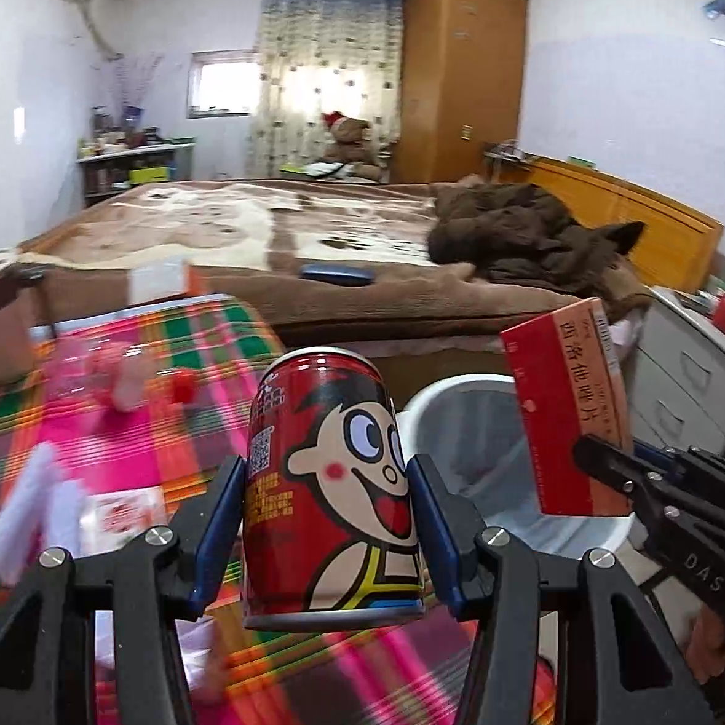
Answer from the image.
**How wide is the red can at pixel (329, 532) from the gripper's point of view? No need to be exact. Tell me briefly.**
About 4 cm across.

